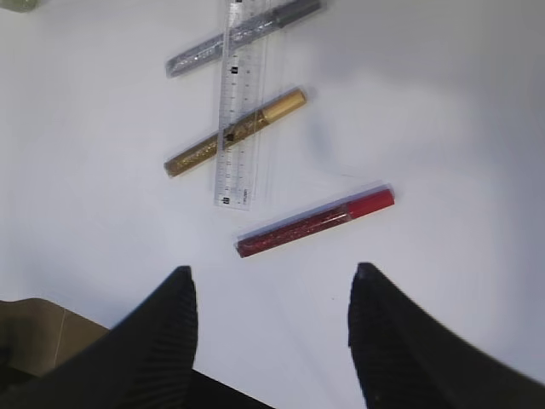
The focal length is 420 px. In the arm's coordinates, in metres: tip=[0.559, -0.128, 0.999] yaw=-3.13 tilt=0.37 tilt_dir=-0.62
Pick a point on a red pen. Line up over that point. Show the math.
Red pen: pixel (315, 221)
Going straight down, the gripper lands at: (346, 166)
Offset right in the image ≈ -0.019 m
Offset up in the image ≈ -0.041 m
Image right, in the arm's axes = (cos(yaw), sin(yaw)) = (cos(-3.13), sin(-3.13)) = (-1.000, -0.012)
Image up, in the arm's axes = (-sin(yaw), cos(yaw)) = (0.012, -1.000)
Move = offset right × image right + offset up × image up = -0.019 × (-1.000, -0.012) + (-0.041) × (0.012, -1.000) = (0.019, 0.041) m
Goal = tip + move = (0.559, -0.128) + (0.019, 0.041) = (0.578, -0.087) m
Distance to move = √(0.019² + 0.041²) = 0.045 m
Lined up to begin with (within 0.02 m)? 0.045 ≥ 0.02, so no
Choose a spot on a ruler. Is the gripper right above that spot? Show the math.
Ruler: pixel (240, 112)
Going straight down, the gripper lands at: (346, 166)
Offset right in the image ≈ -0.081 m
Offset up in the image ≈ 0.041 m
Image right, in the arm's axes = (cos(yaw), sin(yaw)) = (cos(-3.13), sin(-3.13)) = (-1.000, -0.012)
Image up, in the arm's axes = (-sin(yaw), cos(yaw)) = (0.012, -1.000)
Move = offset right × image right + offset up × image up = -0.081 × (-1.000, -0.012) + 0.041 × (0.012, -1.000) = (0.081, -0.040) m
Goal = tip + move = (0.559, -0.128) + (0.081, -0.040) = (0.640, -0.168) m
Distance to move = √(0.081² + (-0.040)²) = 0.090 m
Lined up (within 0.02 m)? 0.090 ≥ 0.02, so no
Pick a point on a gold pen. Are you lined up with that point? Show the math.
Gold pen: pixel (234, 131)
Going straight down, the gripper lands at: (346, 166)
Offset right in the image ≈ -0.085 m
Offset up in the image ≈ 0.026 m
Image right, in the arm's axes = (cos(yaw), sin(yaw)) = (cos(-3.13), sin(-3.13)) = (-1.000, -0.012)
Image up, in the arm's axes = (-sin(yaw), cos(yaw)) = (0.012, -1.000)
Move = offset right × image right + offset up × image up = -0.085 × (-1.000, -0.012) + 0.026 × (0.012, -1.000) = (0.085, -0.025) m
Goal = tip + move = (0.559, -0.128) + (0.085, -0.025) = (0.644, -0.153) m
Distance to move = √(0.085² + (-0.025)²) = 0.089 m
Lined up (within 0.02 m)? 0.089 ≥ 0.02, so no
